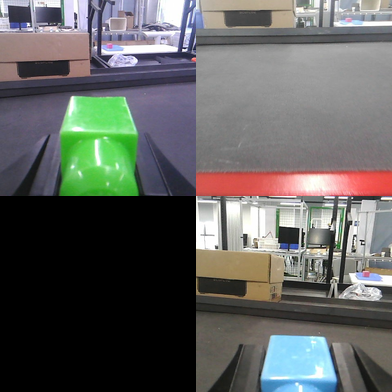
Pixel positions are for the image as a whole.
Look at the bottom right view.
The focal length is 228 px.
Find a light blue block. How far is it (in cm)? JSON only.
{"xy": [299, 356], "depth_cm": 9.9}
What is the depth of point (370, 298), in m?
1.609
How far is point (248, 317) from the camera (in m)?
1.027
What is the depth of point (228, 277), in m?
1.040
